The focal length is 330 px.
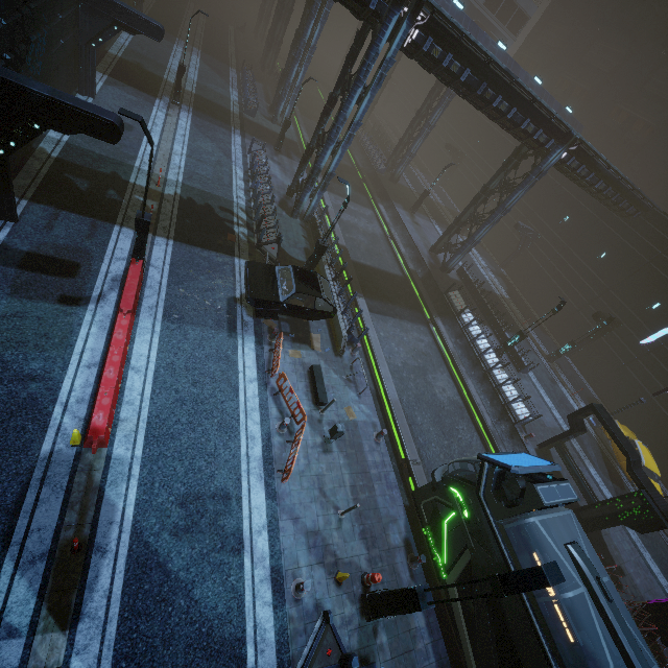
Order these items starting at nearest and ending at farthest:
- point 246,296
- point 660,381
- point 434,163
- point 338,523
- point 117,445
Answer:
point 117,445 → point 338,523 → point 246,296 → point 660,381 → point 434,163

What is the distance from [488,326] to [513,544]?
1918 centimetres

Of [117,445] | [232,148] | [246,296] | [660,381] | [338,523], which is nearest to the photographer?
[117,445]

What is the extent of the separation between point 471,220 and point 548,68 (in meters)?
49.2

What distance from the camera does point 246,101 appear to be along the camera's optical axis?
92.5 feet

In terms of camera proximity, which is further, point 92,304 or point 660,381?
point 660,381

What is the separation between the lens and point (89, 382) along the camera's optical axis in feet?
32.4

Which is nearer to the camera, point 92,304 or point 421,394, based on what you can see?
point 92,304

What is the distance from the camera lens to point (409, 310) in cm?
2400

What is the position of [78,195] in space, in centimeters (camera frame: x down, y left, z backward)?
(-583, 1076, -1408)

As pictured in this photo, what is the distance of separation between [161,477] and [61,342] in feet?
17.0

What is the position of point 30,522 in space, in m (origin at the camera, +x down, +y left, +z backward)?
(4.24, 6.82, -7.52)

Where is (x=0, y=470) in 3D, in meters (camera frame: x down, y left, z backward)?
(3.18, 7.78, -7.80)

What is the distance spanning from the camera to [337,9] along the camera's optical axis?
227 ft

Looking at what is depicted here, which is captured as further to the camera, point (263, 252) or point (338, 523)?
point (263, 252)

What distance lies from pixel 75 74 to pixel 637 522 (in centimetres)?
3592

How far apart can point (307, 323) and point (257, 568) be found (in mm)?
9920

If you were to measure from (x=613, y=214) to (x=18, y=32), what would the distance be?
3981 cm

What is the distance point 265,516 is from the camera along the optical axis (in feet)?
32.7

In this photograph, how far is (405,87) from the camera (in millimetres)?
61219

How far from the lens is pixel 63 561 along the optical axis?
7.38 m

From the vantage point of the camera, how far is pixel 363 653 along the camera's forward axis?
905 centimetres

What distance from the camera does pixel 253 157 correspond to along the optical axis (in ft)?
72.9
